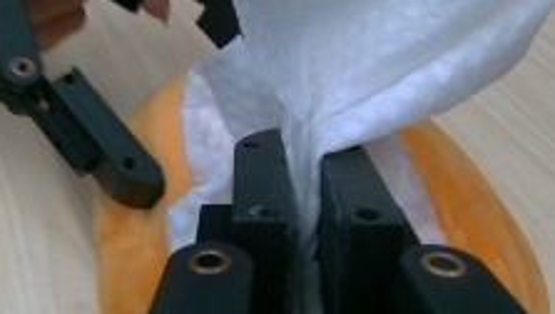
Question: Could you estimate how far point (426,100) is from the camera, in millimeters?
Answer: 93 millimeters

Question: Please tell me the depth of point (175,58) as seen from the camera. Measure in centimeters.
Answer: 30.2 centimeters

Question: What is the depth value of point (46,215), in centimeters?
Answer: 23.2 centimeters

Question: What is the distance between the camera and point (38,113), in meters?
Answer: 0.140 meters

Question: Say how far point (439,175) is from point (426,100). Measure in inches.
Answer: 1.4 inches

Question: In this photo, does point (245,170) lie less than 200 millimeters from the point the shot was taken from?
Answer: Yes

